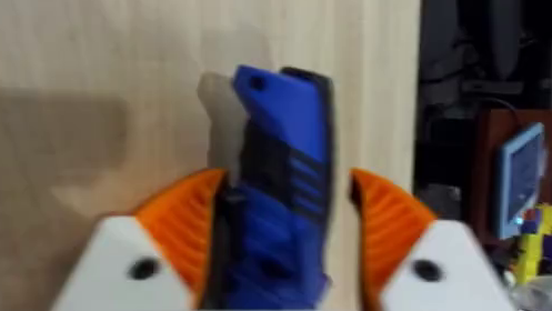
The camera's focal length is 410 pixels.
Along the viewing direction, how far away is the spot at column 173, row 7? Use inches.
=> roughly 8.2 inches
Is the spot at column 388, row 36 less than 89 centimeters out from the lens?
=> yes
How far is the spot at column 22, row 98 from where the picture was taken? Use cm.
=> roughly 16.5 centimeters
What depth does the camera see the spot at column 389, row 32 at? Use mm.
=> roughly 364 millimeters
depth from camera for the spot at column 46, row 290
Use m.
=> roughly 0.183 meters
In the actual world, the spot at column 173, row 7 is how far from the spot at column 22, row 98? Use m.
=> roughly 0.085 meters
